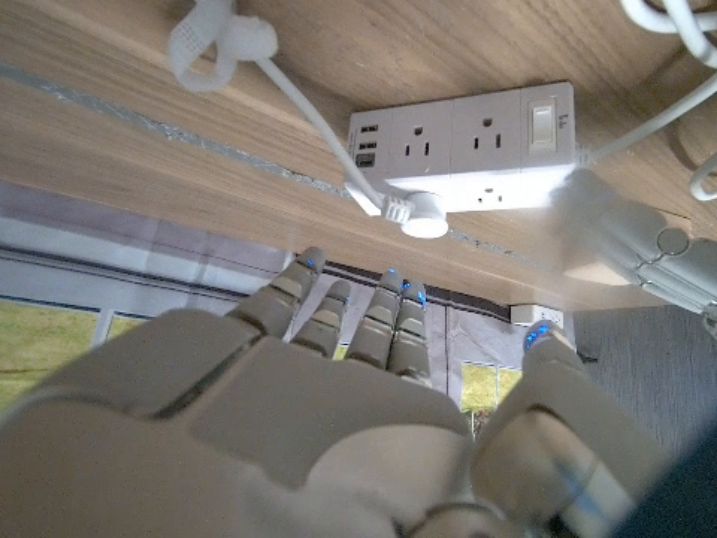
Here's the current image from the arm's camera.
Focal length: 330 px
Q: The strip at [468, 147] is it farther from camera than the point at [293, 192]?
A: no
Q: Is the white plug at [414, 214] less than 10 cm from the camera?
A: no
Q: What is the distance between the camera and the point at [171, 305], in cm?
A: The camera is 50.3 cm from the point at [171, 305].
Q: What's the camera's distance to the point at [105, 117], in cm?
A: I'd estimate 29.3 cm.
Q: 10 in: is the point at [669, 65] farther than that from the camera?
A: no
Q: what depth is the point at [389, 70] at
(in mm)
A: About 200 mm from the camera.
